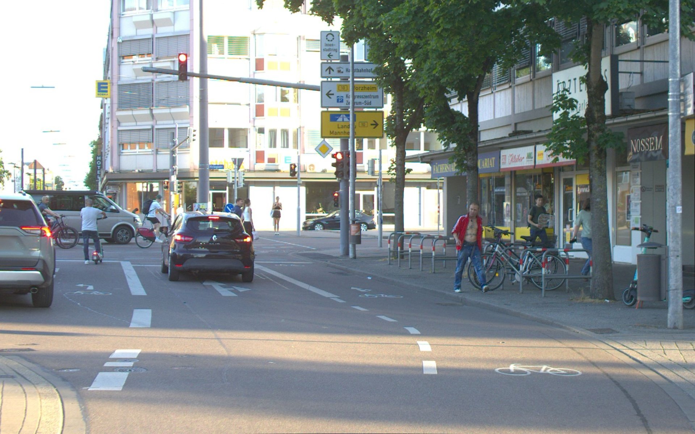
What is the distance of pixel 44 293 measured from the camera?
57.0 ft

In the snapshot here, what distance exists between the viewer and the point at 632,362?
12213 millimetres

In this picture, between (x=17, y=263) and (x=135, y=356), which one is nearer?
(x=135, y=356)

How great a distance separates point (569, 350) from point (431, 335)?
6.69 feet

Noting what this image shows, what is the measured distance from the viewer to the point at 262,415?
858 cm

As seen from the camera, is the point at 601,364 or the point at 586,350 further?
the point at 586,350

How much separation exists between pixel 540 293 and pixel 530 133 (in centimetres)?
1054

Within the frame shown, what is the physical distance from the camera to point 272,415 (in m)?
8.61

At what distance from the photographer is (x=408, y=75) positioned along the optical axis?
33.0 meters

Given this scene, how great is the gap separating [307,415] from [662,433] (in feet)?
7.89

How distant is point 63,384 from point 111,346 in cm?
304

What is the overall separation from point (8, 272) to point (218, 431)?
9683mm

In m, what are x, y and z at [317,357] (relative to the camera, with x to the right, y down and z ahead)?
(-0.27, 1.40, 12.09)

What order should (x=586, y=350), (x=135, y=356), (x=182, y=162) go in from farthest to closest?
(x=182, y=162) → (x=586, y=350) → (x=135, y=356)

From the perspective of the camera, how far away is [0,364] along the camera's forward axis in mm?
10975

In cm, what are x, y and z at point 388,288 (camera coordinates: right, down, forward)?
(84, 147, 2427)

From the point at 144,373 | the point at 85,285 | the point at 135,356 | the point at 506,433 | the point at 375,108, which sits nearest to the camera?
the point at 506,433

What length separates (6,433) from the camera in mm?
7714

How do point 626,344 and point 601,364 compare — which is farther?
point 626,344

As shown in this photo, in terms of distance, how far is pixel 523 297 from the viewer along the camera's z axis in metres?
21.2

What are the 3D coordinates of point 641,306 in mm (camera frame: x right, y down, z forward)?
(4452, 1405, 18611)

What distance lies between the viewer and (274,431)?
8.07m

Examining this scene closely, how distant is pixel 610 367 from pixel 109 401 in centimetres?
491
